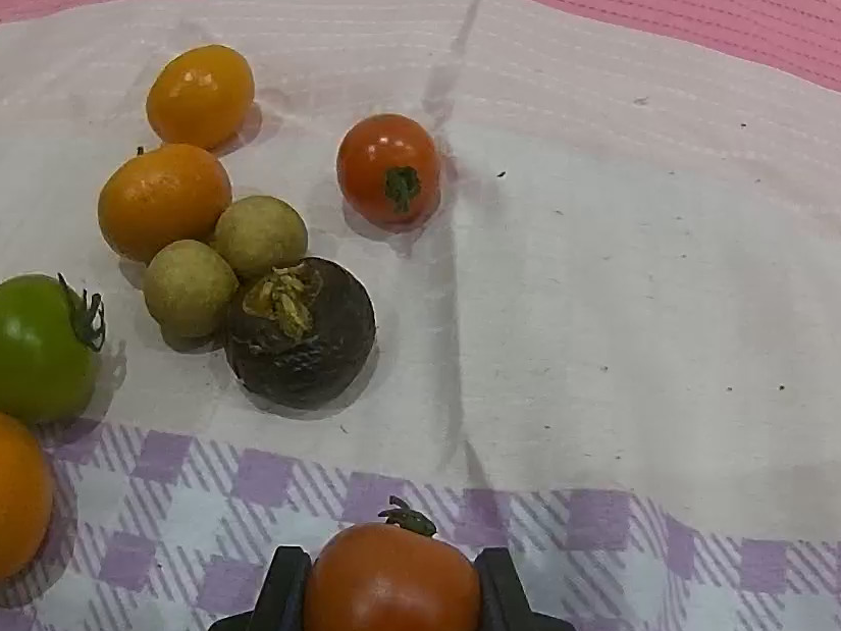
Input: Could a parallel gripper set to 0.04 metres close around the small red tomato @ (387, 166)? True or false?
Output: True
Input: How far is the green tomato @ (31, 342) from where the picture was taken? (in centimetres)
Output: Somewhere near 12.8 centimetres.
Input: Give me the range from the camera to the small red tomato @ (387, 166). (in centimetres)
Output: I'd say 15.9 centimetres.
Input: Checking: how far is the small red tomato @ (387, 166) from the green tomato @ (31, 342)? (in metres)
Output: It's about 0.100 metres.
